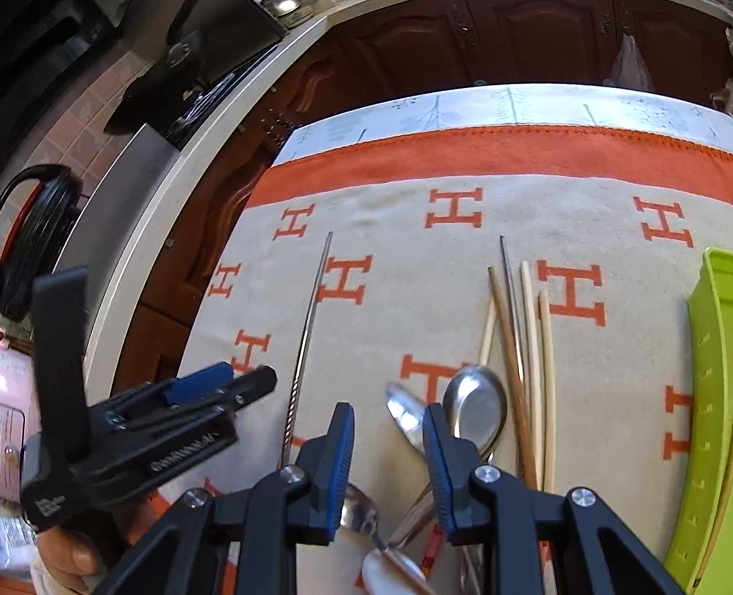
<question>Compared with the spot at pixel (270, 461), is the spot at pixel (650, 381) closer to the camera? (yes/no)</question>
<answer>Yes</answer>
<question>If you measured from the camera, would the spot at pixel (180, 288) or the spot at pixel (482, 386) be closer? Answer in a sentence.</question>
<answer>It's the spot at pixel (482, 386).</answer>
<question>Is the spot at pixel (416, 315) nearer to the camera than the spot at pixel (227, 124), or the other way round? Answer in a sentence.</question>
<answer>I'd say the spot at pixel (416, 315).</answer>
